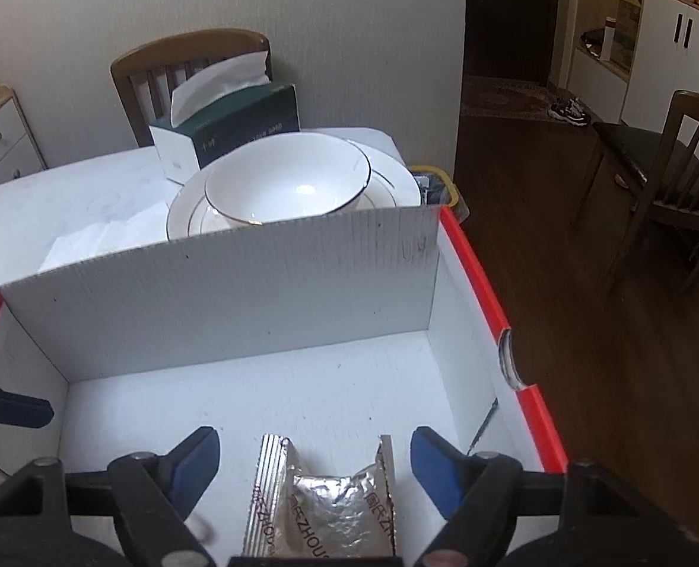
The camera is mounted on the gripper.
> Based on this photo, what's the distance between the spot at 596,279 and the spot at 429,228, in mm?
1402 mm
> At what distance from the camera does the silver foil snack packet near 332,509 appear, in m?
0.180 m
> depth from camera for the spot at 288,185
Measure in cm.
33.5 cm
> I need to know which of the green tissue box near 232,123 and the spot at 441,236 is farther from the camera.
the green tissue box near 232,123
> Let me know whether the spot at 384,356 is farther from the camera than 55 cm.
no
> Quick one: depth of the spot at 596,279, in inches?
54.3 in
